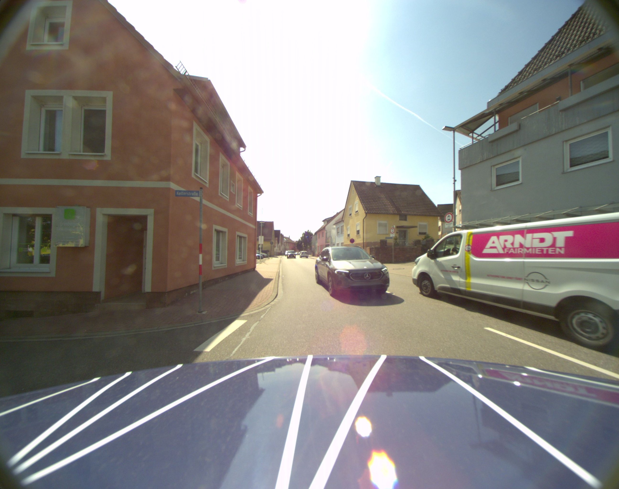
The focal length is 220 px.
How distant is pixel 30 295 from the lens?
487 centimetres

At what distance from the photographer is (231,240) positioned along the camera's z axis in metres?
10.4

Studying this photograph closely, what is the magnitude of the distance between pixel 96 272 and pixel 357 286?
7162mm

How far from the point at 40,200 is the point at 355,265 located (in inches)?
333

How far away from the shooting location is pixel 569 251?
3310 mm

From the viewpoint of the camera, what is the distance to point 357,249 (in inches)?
1029

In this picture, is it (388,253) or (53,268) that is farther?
(388,253)

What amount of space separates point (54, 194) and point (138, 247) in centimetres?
226

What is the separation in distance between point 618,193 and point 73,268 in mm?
15956

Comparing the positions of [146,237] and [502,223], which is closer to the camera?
[146,237]

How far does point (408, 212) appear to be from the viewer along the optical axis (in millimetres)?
24414

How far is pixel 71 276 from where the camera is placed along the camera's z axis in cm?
491

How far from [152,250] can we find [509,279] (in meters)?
7.54

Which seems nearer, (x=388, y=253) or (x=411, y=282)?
(x=411, y=282)

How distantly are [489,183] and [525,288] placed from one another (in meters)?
9.75

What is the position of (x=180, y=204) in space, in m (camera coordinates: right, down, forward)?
(-3.71, -1.20, 6.21)

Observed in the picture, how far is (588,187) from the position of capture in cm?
786

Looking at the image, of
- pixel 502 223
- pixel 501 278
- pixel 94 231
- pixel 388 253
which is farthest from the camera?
pixel 388 253

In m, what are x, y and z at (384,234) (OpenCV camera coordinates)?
(8.13, -1.40, 24.05)

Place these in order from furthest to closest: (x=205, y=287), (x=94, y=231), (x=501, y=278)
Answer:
(x=205, y=287) > (x=94, y=231) > (x=501, y=278)

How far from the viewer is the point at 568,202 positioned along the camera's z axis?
27.4ft

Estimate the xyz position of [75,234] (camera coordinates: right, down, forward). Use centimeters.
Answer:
(-538, -29, 498)

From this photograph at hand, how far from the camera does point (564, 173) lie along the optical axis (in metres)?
8.47
